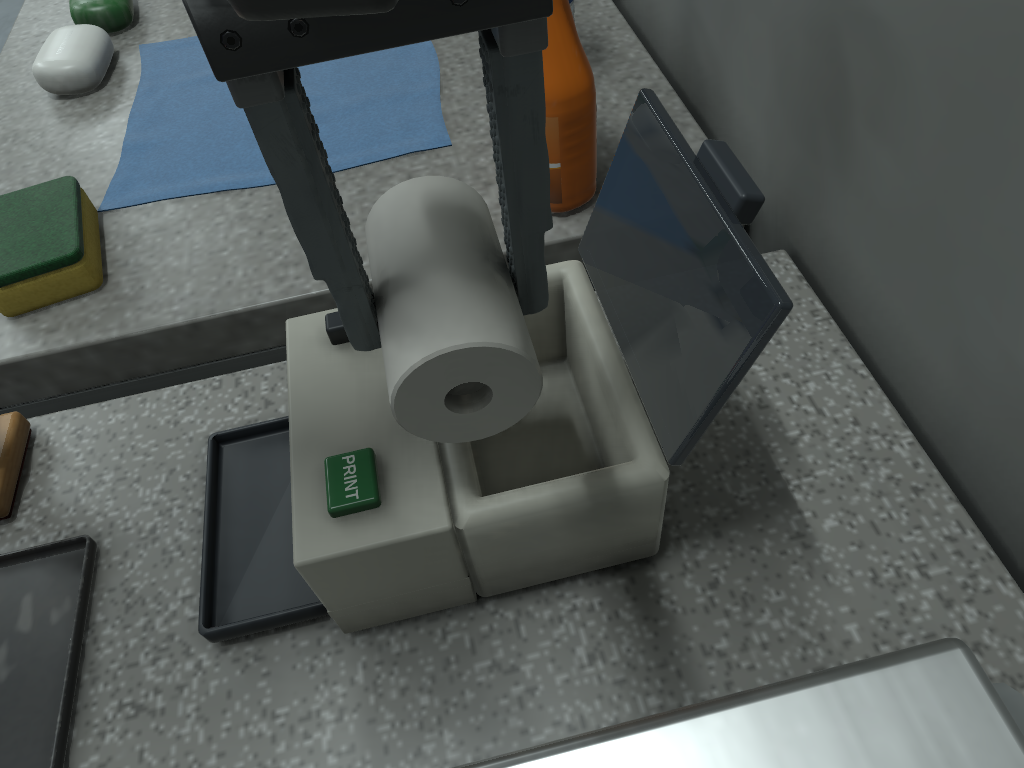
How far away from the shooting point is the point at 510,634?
32.0cm

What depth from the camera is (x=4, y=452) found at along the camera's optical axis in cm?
38.8

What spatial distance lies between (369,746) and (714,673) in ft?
0.47

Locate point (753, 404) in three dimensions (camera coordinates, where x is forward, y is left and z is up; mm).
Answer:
(383, -125, -11)

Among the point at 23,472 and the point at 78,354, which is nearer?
the point at 23,472

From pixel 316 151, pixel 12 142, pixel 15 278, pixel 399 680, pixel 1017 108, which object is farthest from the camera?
pixel 12 142

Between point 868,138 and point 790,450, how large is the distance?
15.4 centimetres

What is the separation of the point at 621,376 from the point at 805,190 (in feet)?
0.65

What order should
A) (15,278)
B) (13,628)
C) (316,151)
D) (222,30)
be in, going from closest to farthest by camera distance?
(222,30)
(316,151)
(13,628)
(15,278)

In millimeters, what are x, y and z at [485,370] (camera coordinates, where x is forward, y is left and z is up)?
(230, 8, 4)

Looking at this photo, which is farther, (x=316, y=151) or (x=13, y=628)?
(x=13, y=628)

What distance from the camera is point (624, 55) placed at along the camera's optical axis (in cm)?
61.0

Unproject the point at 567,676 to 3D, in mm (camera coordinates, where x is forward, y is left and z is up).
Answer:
(307, -23, -121)

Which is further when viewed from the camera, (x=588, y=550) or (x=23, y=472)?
(x=23, y=472)

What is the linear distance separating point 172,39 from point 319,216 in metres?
0.62

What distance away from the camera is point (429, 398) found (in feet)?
0.77

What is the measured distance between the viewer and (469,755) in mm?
292

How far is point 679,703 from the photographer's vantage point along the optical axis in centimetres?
29.6

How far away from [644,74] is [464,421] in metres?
0.45

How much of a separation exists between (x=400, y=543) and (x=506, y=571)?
0.06 meters

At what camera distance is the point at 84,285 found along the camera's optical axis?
0.48m

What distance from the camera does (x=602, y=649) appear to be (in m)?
0.31

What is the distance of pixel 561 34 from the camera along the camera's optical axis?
0.41m
